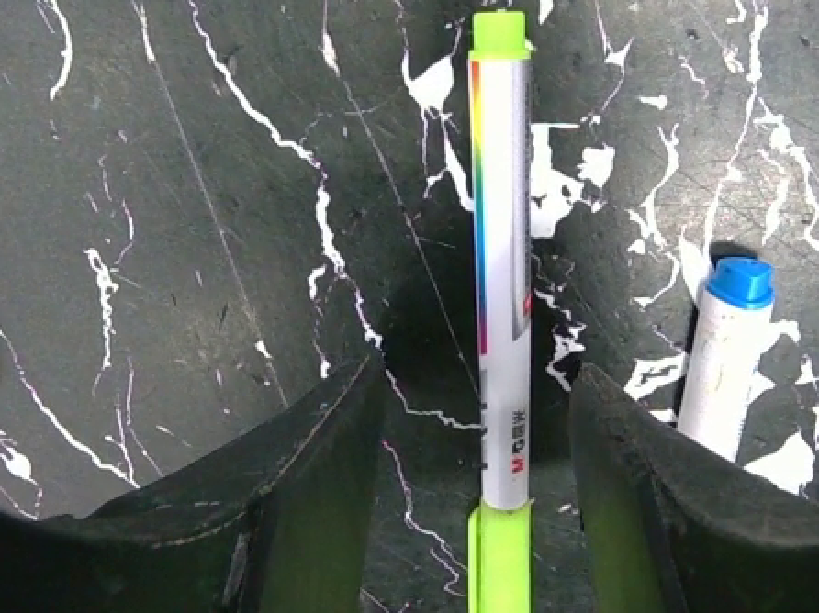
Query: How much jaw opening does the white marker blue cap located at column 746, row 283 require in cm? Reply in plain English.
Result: To fit around the white marker blue cap located at column 746, row 283, the fingers should spread 1.2cm.
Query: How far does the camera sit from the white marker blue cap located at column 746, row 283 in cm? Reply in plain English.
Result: Relative to the camera, the white marker blue cap located at column 746, row 283 sits at a depth of 13.3cm.
